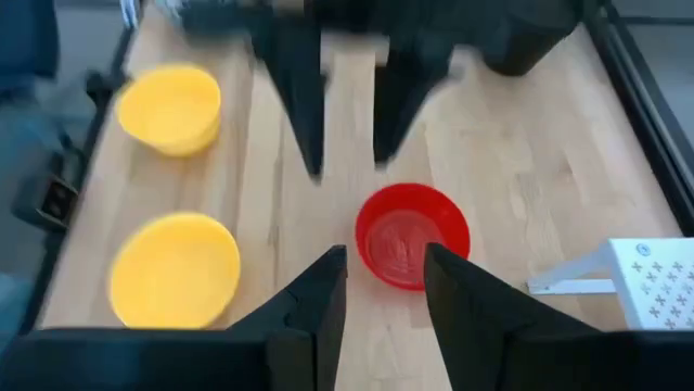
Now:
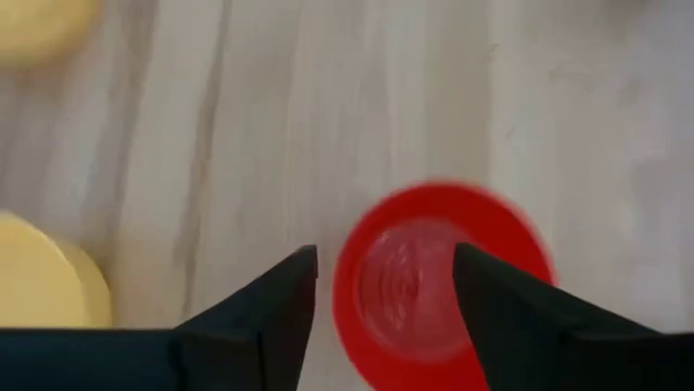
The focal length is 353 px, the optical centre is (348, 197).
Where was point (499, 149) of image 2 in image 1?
[435, 171]
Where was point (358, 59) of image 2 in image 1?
[352, 135]
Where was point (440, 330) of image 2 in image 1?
[416, 265]
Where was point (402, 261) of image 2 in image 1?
[390, 231]
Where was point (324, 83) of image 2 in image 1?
[336, 149]
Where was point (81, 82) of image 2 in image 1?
[213, 161]
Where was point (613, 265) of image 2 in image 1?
[511, 224]
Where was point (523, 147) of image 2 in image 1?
[448, 168]
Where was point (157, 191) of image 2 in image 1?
[255, 209]
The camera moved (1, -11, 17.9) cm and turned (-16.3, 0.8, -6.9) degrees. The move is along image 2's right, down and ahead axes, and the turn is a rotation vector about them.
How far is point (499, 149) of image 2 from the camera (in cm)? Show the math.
Match in image 1: (435, 171)
Lens distortion: small
Without the rotation = (435, 171) rotated by (16.3, -0.8, 6.9) degrees = (444, 77)
Shift in y = 77 − 149 = -72 px
Pixels from centre = 77 − 197 = -120 px
Depth = (focal length × move down − pixels from centre × move ahead) ÷ shift = (353 × (-11) − (-120) × 17.9) ÷ (-72) = (-3883 − (-2148)) ÷ (-72) = -1735 ÷ (-72) = 24.1 cm
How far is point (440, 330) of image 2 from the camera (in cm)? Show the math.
Match in image 1: (416, 265)
Lens distortion: small
Without the rotation = (416, 265) rotated by (16.3, -0.8, 6.9) degrees = (407, 171)
Shift in y = 171 − 330 = -159 px
Pixels from centre = 171 − 197 = -26 px
Depth = (focal length × move down − pixels from centre × move ahead) ÷ shift = (353 × (-11) − (-26) × 17.9) ÷ (-159) = (-3883 − (-465.4)) ÷ (-159) = -3417.6 ÷ (-159) = 21.5 cm
